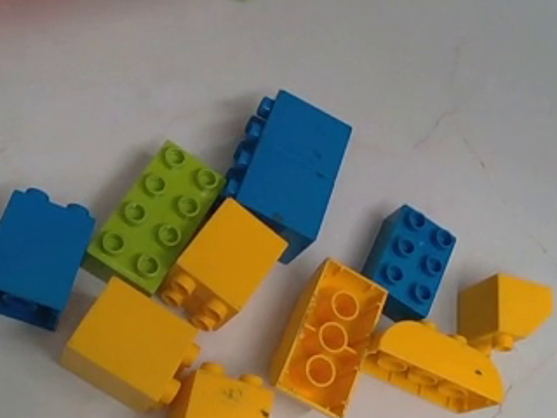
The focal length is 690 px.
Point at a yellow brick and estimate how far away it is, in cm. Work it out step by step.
Pixel: (214, 277)
Opposite edges: (190, 243), (252, 293)
Size in the image = √((252 − 190)² + (293 − 243)²) = 80 px
Actual size ≈ 3.1 cm
Depth = focal length × actual size ÷ size in the image = 690 × 3.1 ÷ 80 = 26.7 cm
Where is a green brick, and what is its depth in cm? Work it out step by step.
Pixel: (136, 246)
Opposite edges: (124, 201), (184, 243)
Size in the image = √((184 − 124)² + (243 − 201)²) = 73 px
Actual size ≈ 2.9 cm
Depth = focal length × actual size ÷ size in the image = 690 × 2.9 ÷ 73 = 27.4 cm
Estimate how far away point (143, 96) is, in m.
0.319
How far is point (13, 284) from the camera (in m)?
0.238
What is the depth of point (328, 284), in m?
0.299
